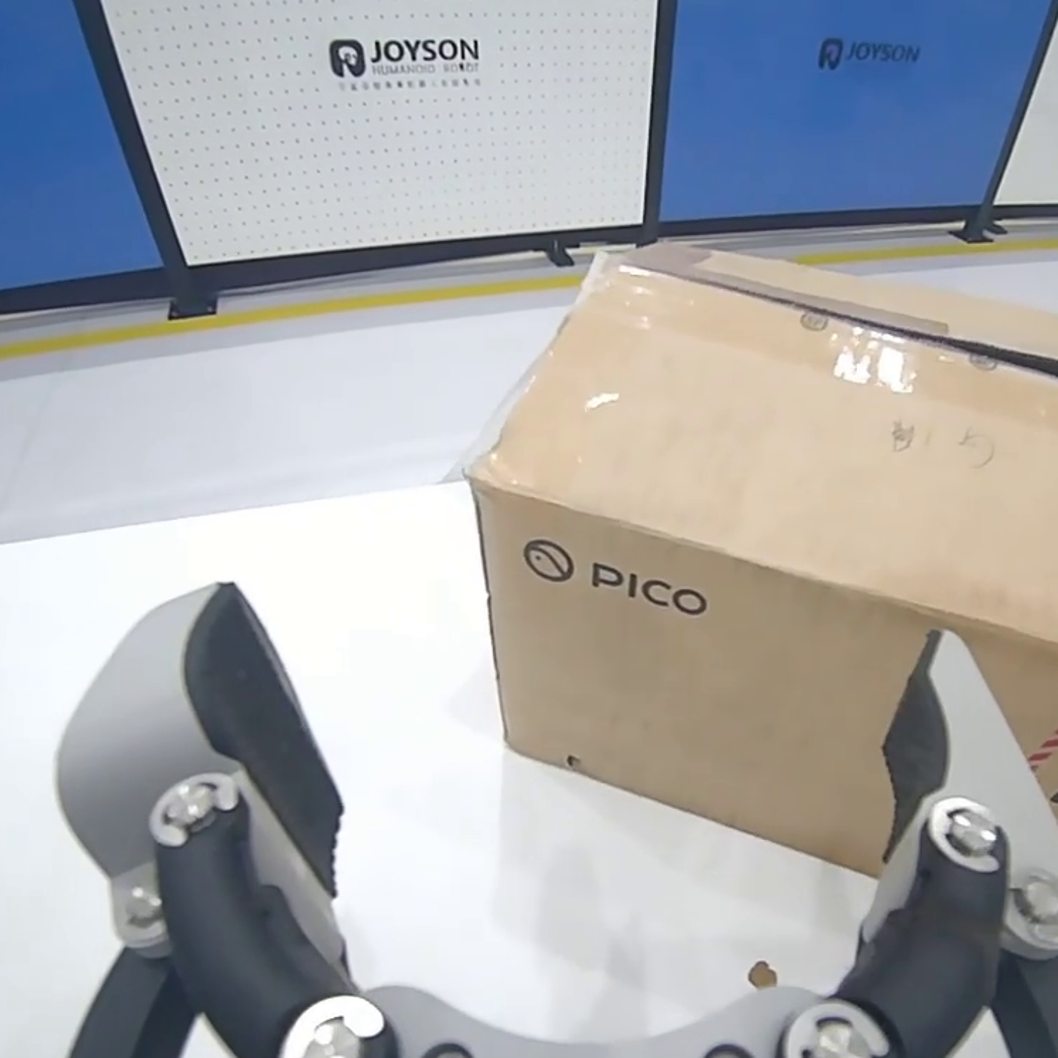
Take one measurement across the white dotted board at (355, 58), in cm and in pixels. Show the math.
Actual span ≈ 143.9 cm
Endpoints: (121, 58), (652, 58)
Span in pixels = 652 - 121 = 531 px
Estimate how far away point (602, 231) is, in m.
2.293
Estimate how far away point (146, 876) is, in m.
0.080
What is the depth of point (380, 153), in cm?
193.9
